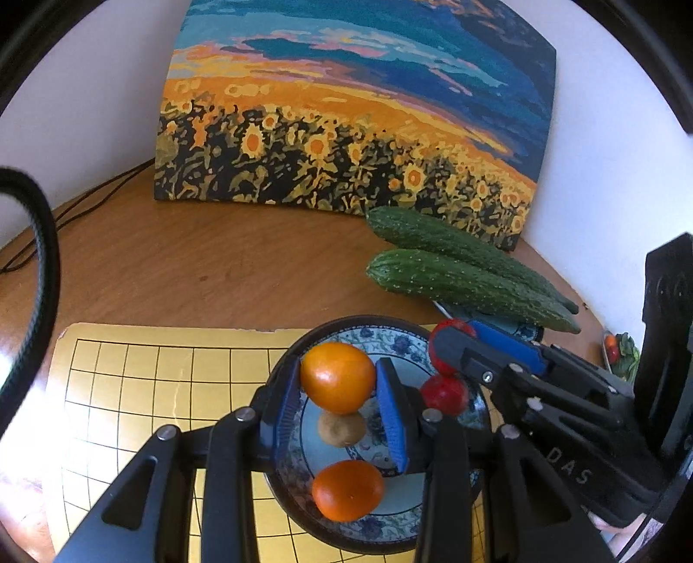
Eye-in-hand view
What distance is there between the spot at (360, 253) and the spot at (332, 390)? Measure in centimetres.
Looks like 15.8 cm.
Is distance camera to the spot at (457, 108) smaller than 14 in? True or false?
true
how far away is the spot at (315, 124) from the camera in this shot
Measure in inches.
Maybe 8.4 in.
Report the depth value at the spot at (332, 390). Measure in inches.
Roughly 4.3 in from the viewpoint.
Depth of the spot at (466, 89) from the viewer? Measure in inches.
I'd say 8.1 in.
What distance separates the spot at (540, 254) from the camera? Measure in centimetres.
40.2 cm, roughly.
